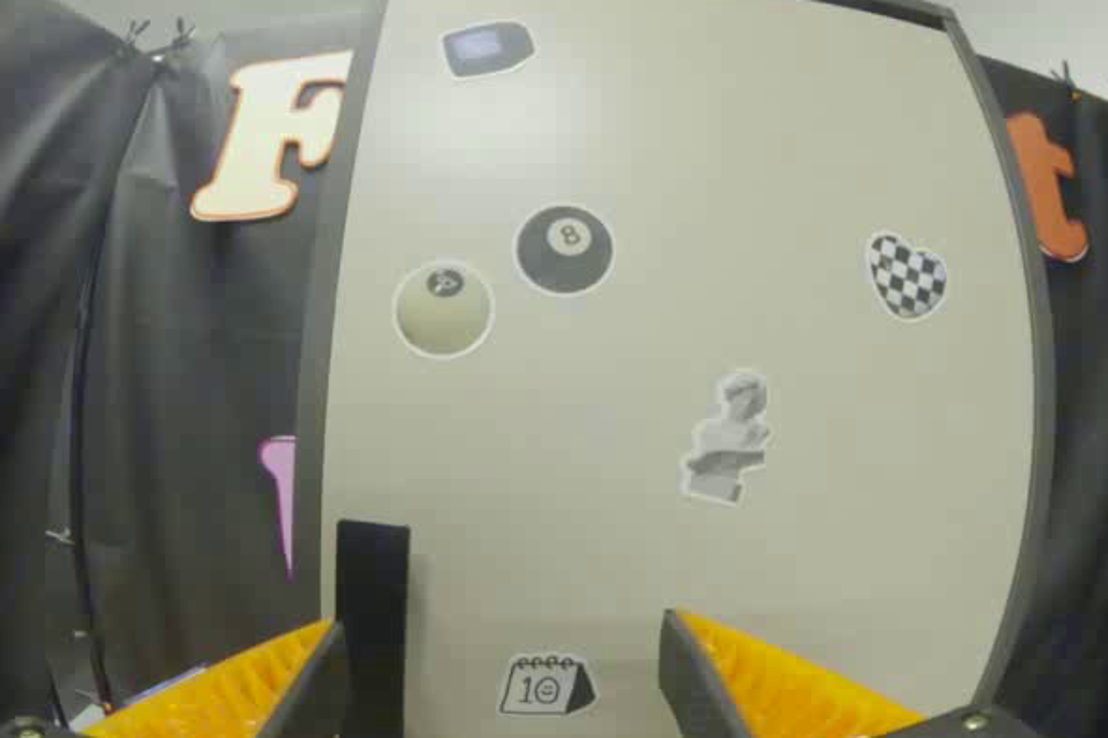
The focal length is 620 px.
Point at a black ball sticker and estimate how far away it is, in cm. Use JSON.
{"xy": [566, 239], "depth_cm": 26.5}
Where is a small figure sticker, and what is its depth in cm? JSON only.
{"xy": [733, 436], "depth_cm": 24.5}
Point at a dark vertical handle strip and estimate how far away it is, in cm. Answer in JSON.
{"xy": [374, 543], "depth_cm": 24.6}
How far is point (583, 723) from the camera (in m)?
0.239
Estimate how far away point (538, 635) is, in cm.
24.6
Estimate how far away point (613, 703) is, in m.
0.238
